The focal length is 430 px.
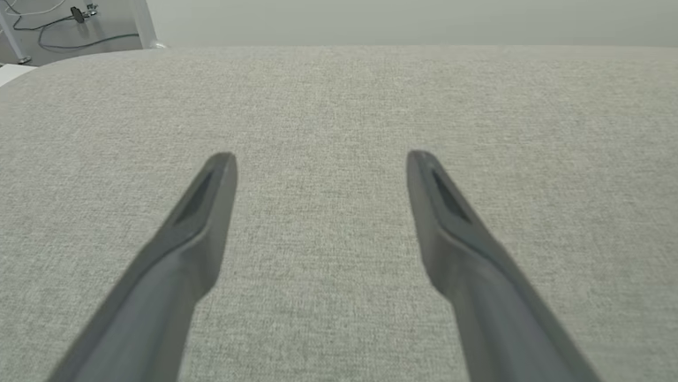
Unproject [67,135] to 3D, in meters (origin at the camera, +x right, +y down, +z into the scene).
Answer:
(-0.188, -0.037, 0.280)

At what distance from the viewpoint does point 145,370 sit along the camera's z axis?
62 mm

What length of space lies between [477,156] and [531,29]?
0.431m

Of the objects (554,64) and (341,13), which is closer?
(554,64)

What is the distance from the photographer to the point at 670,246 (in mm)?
207

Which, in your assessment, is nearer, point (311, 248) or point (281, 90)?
point (311, 248)

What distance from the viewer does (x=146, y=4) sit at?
0.601 metres

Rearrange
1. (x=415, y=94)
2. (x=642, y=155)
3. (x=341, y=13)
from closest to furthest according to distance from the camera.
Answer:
(x=642, y=155)
(x=415, y=94)
(x=341, y=13)

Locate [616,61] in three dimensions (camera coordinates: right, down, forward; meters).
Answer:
(0.224, -0.105, 0.351)

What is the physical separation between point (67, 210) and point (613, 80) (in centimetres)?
37.2

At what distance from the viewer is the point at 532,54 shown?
36.4 centimetres

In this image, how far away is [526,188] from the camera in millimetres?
233

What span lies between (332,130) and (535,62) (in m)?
0.189

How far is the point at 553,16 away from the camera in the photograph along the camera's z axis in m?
0.568

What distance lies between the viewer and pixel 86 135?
27.8 centimetres

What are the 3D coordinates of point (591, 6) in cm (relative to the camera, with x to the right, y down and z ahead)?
(33.0, -24.0, 55.6)

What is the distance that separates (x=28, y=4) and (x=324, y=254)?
1.869 meters

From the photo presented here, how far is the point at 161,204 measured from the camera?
228mm

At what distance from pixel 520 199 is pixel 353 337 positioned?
11.3 centimetres

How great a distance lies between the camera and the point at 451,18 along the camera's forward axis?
58.2cm

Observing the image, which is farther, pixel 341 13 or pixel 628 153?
pixel 341 13

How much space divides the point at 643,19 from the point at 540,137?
1.480 ft

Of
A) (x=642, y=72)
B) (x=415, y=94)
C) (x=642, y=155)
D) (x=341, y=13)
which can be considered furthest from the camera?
(x=341, y=13)
